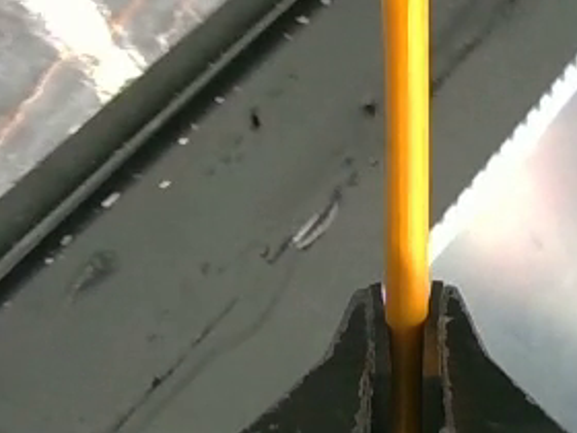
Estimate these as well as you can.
Checking point (x=252, y=219) against point (x=291, y=403), the farther from the camera turns out to be point (x=252, y=219).
The estimated depth of point (x=468, y=209) from the camera is three hundred sixty-three millimetres.
Point (x=58, y=403) lies at roughly two hundred seventy millimetres from the camera.
The camera sees point (x=25, y=289) at a depth of two hundred fifty-six millimetres.
The depth of point (x=7, y=77) is two hundred thirty-six millimetres.
The estimated distance from point (x=252, y=219) to point (x=291, y=403) is two hundred four millimetres.
Relative to the camera, point (x=211, y=186) sits at a depth of two hundred eighty-one millimetres.
